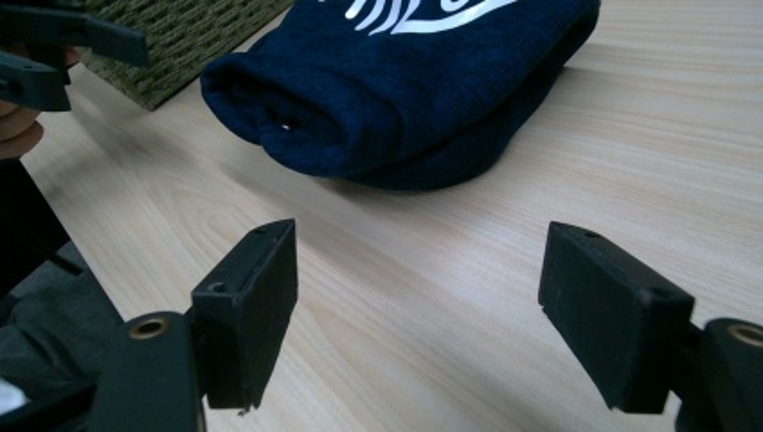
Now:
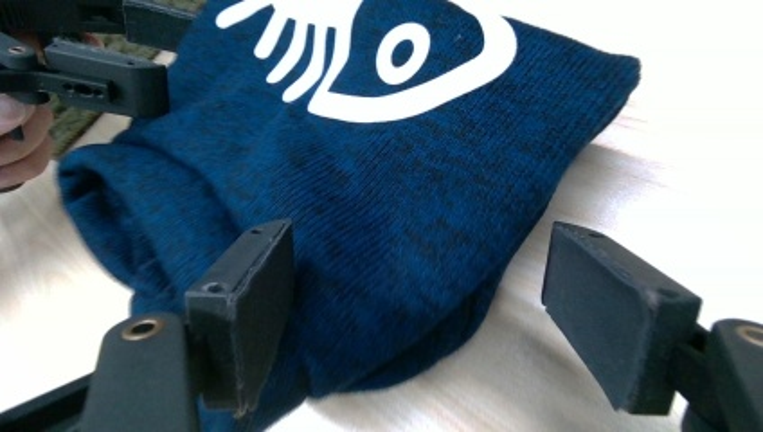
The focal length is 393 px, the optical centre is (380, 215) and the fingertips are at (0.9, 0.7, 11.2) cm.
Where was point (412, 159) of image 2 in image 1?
[464, 42]
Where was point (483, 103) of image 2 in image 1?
[509, 11]
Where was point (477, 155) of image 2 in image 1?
[506, 31]
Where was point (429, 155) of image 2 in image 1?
[474, 38]
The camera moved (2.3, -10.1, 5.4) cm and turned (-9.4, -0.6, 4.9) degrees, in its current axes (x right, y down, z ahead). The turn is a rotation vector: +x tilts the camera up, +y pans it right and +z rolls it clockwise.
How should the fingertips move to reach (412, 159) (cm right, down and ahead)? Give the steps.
In image 1: (464, 42)
Lens distortion: small
With the camera's turn undone = (464, 42) rotated by (9.4, 0.6, -4.9) degrees = (457, -50)
Parallax in y = -50 - 159 = -209 px
Pixels from centre = -50 - 215 = -265 px
Depth = (focal length * move down - pixels from centre * move ahead) / parallax = (393 * (-10.1) - (-265) * 5.4) / (-209) = (-3969.3 - (-1431)) / (-209) = -2538.3 / (-209) = 12.1 cm
Right of the camera = (x - centre x) * depth / focal length = (412 - 380) * 12.1 / 393 = 1.0 cm
Down from the camera = (y - centre y) * depth / focal length = (159 - 215) * 12.1 / 393 = -1.7 cm
Offset = (right, down, depth) - fingertips = (1.0, -1.7, 12.1) - (0.9, 0.7, 11.2) = (0.1, -2.4, 0.9) cm
Between the fingers? no
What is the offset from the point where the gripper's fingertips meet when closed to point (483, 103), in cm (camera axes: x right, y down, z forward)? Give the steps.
In image 1: (509, 11)
Lens distortion: small
With the camera's turn undone = (509, 11) rotated by (9.4, 0.6, -4.9) degrees = (505, -93)
Parallax in y = -93 - 103 = -196 px
Pixels from centre = -93 - 215 = -308 px
Depth = (focal length * move down - pixels from centre * move ahead) / parallax = (393 * (-10.1) - (-308) * 5.4) / (-196) = (-3969.3 - (-1663.2)) / (-196) = -2306.1 / (-196) = 11.8 cm
Right of the camera = (x - centre x) * depth / focal length = (483 - 380) * 11.8 / 393 = 3.1 cm
Down from the camera = (y - centre y) * depth / focal length = (103 - 215) * 11.8 / 393 = -3.4 cm
Offset = (right, down, depth) - fingertips = (3.1, -3.4, 11.8) - (0.9, 0.7, 11.2) = (2.2, -4.1, 0.6) cm
Between the fingers? no
